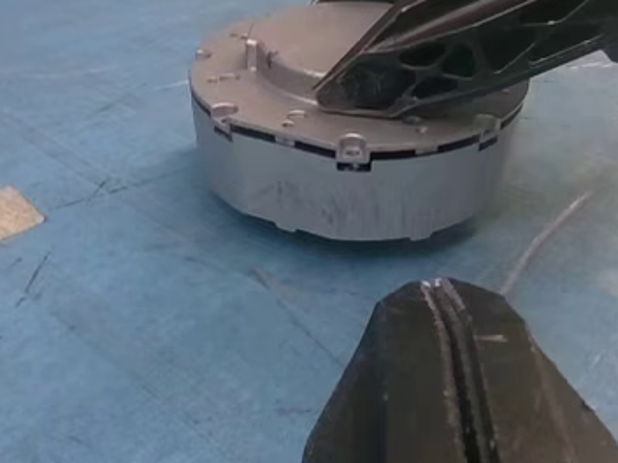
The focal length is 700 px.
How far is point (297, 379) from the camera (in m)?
0.146
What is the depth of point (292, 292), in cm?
16.9
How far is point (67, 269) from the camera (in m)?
0.170
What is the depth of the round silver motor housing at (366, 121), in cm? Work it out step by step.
Physical size ≈ 7.9 cm
Opposite edges: (195, 121), (513, 121)
Apparent size = 513 - 195 = 318 px
Distance from the camera = focal length * physical size / apparent size = 700 * 7.9 / 318 = 17.4 cm
